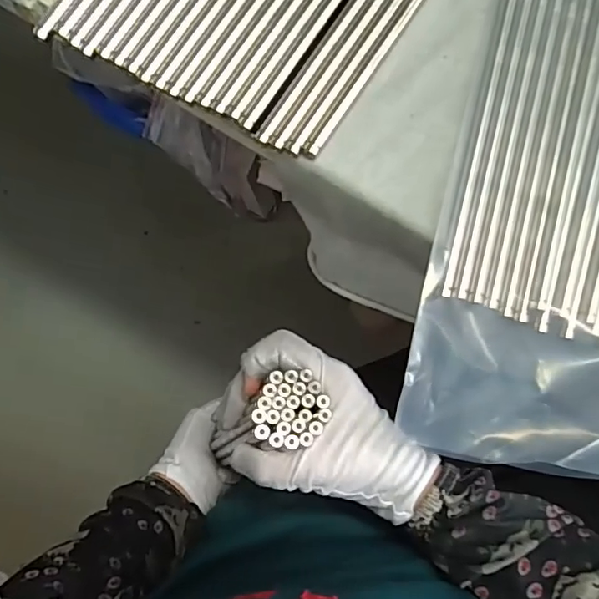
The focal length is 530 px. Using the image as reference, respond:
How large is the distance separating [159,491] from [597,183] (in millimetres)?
355

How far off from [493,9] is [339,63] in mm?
86

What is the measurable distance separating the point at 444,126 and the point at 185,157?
47.4 centimetres

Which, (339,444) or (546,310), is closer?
(546,310)

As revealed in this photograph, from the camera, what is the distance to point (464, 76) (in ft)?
0.910

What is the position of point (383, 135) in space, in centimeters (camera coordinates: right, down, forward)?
(4.5, -8.2, 27.8)

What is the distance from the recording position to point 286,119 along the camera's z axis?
27.8cm

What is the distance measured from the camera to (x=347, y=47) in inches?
11.19

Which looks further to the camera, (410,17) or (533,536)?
(410,17)

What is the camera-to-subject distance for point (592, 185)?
0.255m

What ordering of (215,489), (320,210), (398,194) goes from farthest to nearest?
1. (215,489)
2. (320,210)
3. (398,194)

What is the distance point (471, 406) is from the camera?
0.851 feet

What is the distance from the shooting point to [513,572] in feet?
0.774

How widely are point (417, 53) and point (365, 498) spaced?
23.8 cm

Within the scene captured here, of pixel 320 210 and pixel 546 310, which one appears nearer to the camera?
pixel 546 310

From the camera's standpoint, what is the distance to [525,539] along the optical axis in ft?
0.788

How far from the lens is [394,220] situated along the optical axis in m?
0.271

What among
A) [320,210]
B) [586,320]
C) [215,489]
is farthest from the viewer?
[215,489]

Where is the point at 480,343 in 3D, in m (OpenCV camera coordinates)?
(0.091, 0.022, 0.254)

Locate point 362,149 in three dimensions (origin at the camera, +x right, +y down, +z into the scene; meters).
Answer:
(0.034, -0.075, 0.277)

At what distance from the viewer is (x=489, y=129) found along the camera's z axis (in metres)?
0.267

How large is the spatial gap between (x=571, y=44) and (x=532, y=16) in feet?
0.082

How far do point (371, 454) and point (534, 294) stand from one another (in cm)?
11.7
